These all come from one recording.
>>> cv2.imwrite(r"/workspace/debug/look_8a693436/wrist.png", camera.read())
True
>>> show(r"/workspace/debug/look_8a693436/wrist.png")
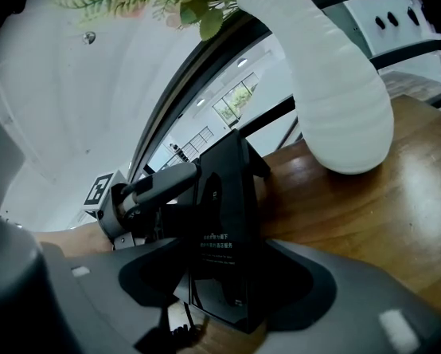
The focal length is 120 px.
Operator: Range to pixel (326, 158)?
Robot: 12.0cm
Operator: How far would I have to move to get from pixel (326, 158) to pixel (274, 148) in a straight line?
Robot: 177.4cm
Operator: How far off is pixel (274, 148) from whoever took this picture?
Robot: 170.4cm
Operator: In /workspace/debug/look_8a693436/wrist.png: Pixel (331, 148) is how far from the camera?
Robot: 10.5cm
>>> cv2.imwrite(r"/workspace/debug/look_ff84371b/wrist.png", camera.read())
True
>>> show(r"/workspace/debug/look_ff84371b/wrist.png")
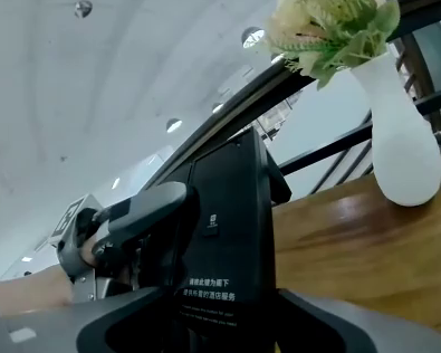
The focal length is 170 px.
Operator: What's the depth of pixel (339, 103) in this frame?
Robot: 160.6cm
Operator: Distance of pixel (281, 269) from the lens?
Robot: 29.5cm
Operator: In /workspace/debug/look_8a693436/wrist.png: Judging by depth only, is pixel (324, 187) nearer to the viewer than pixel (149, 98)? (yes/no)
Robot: yes
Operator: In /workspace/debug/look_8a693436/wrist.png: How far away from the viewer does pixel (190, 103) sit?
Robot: 37.5cm
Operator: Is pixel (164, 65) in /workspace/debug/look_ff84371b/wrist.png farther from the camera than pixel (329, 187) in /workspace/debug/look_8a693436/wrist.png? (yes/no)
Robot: yes
